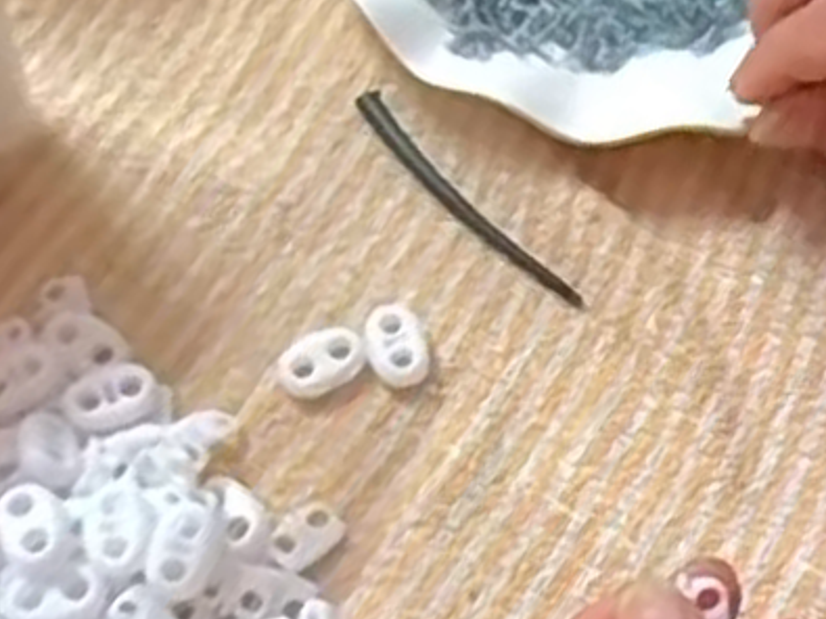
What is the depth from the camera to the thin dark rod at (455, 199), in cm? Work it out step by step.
Edge pixels: (360, 93), (575, 309)
Real size across the line of sight: about 8.3 cm
Apparent size = sqrt((575 - 360)^2 + (309 - 93)^2) = 305 px
Focal length: about 1460 px
Distance = focal length * real size / apparent size = 1460 * 8.3 / 305 = 39.7 cm
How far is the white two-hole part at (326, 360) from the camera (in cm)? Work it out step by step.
Edge pixels: (276, 382), (363, 342)
Real size across the line of sight: about 2.4 cm
Apparent size = sqrt((363 - 276)^2 + (382 - 342)^2) = 96 px
Distance = focal length * real size / apparent size = 1460 * 2.4 / 96 = 36.5 cm
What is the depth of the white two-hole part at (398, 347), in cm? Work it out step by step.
Edge pixels: (397, 302), (397, 392)
Real size across the line of sight: about 2.3 cm
Apparent size = 392 - 302 = 90 px
Distance = focal length * real size / apparent size = 1460 * 2.3 / 90 = 37.3 cm
